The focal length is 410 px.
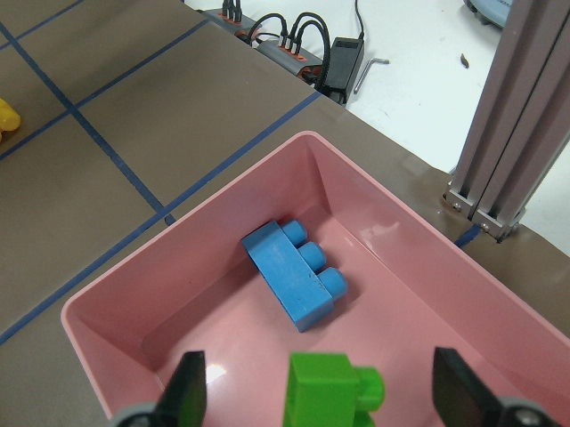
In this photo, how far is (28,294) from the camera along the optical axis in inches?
17.04

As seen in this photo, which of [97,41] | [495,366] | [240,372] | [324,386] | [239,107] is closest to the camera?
[324,386]

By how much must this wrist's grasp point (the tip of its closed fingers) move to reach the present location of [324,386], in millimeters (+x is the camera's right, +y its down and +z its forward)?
(5, 21, 28)

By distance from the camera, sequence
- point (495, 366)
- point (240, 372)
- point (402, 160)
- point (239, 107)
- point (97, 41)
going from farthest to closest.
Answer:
point (97, 41) > point (239, 107) > point (402, 160) > point (240, 372) > point (495, 366)

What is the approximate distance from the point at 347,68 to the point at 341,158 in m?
0.306

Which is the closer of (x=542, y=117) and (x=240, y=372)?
(x=542, y=117)

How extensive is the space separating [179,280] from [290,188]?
0.131m

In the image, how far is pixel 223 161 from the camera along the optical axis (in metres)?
0.483

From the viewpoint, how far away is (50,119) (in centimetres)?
56.6

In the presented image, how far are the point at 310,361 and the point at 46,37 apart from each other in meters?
0.714

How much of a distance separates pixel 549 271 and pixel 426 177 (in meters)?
0.140

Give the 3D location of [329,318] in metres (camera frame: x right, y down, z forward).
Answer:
(0.038, 0.094, 0.369)

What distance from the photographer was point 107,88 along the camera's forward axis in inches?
22.84

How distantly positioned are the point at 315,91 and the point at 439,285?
11.70 inches

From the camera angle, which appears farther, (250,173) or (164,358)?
(164,358)

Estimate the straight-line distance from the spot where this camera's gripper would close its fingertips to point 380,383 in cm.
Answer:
5.7

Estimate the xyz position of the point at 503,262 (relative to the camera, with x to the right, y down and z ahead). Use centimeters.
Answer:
(19.4, 4.4, 37.0)

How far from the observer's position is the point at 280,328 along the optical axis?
0.371 metres

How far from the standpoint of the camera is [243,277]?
1.317 feet

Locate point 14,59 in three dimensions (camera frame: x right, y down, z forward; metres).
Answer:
(-0.432, -0.246, 0.653)

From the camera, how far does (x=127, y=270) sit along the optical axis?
319 millimetres

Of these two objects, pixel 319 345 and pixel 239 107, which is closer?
pixel 319 345

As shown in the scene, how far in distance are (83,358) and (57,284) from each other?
0.187 metres

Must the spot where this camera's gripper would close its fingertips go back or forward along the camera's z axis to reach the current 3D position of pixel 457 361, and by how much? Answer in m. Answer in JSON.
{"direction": "back", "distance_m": 0.023}

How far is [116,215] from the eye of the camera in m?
0.466

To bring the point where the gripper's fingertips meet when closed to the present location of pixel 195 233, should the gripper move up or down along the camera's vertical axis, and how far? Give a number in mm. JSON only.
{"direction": "up", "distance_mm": 41}

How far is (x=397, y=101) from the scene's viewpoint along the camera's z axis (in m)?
0.582
